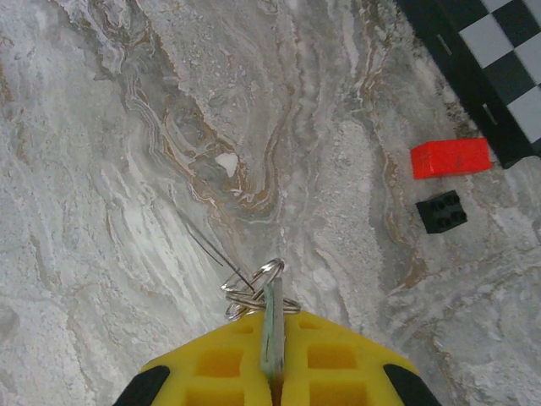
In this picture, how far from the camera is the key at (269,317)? 7.4 cm or so.
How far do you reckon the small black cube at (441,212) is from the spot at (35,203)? 34.6 cm
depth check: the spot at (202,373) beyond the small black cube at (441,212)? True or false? false
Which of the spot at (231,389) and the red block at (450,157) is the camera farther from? Looks like the red block at (450,157).
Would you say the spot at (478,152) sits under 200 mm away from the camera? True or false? false
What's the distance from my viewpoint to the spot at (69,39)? Maybe 28.2 cm.
